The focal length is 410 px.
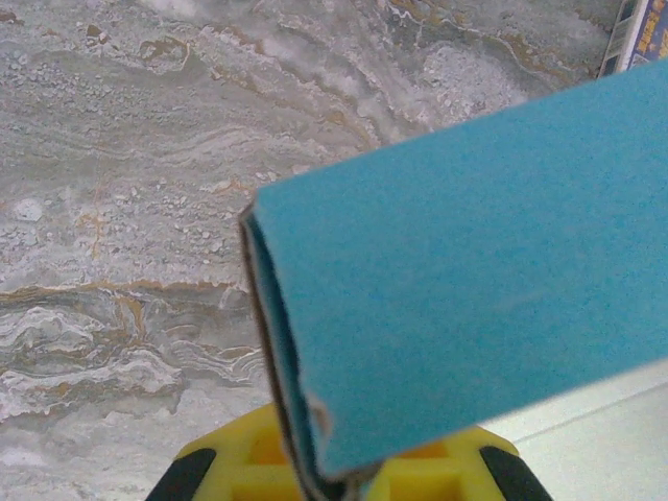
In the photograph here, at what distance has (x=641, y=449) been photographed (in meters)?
0.29

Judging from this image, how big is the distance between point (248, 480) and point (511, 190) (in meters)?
0.05

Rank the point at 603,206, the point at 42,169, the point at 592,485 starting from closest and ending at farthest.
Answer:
the point at 603,206 < the point at 42,169 < the point at 592,485

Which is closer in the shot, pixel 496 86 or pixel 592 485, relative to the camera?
pixel 496 86

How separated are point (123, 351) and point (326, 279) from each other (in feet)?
0.62

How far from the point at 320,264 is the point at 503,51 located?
9.66 inches

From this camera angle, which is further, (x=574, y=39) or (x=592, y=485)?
(x=592, y=485)

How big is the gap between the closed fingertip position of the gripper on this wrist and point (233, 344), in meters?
0.13

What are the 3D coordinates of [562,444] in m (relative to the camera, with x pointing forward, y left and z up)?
(0.272, -0.150, -0.130)

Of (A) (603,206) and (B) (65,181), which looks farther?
(B) (65,181)

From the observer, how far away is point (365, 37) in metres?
0.21

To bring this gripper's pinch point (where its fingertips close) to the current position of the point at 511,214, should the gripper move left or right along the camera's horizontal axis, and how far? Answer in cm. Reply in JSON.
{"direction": "right", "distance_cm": 1.8}

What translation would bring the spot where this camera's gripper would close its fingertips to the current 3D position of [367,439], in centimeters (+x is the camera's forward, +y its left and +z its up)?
(-5.3, -0.2, 1.6)

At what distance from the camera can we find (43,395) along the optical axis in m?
0.19

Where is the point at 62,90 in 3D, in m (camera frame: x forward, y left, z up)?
(0.181, 0.124, 0.072)

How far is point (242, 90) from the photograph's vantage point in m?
0.20

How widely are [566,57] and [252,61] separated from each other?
0.19 metres

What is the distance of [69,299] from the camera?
0.620ft

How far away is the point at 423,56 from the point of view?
224 millimetres

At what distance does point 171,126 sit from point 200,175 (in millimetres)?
26

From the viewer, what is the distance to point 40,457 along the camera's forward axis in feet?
0.63

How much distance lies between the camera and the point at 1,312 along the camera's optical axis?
0.18 m

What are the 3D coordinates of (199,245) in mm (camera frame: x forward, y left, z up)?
(202, 69, 3)

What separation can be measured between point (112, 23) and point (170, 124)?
0.164 ft

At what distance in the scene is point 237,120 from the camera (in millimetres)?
202

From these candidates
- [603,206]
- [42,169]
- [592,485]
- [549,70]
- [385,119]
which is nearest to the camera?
[603,206]

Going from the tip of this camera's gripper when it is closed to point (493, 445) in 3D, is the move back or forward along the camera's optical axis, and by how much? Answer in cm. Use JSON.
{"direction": "back", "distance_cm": 3.0}
